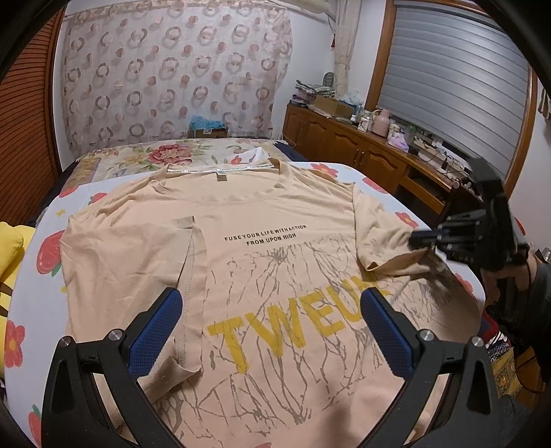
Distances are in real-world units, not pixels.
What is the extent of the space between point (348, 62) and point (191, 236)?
2.325m

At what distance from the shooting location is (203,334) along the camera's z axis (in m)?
0.138

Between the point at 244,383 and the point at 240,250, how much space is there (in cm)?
13.0

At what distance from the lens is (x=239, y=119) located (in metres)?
1.878

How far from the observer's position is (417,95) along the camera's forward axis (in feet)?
3.762

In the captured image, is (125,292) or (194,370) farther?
(125,292)

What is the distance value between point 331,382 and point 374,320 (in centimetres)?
7.4

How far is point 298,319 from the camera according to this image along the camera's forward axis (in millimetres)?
163

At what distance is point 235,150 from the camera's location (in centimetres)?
118.2

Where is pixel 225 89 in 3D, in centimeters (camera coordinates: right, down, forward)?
(-41.5, -132.4, 162.5)

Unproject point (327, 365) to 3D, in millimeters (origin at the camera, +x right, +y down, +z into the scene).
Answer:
(43, 100, 133)

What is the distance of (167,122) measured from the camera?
1.592 meters

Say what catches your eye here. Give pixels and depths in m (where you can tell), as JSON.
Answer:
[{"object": "beige T-shirt", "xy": [276, 214], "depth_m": 0.275}, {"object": "yellow cushion", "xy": [10, 248]}]

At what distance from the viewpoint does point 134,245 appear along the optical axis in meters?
0.185

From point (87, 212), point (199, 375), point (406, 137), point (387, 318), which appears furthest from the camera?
point (406, 137)

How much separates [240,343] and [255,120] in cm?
217.7

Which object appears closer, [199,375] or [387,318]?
[387,318]

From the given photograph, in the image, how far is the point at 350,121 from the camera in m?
1.513
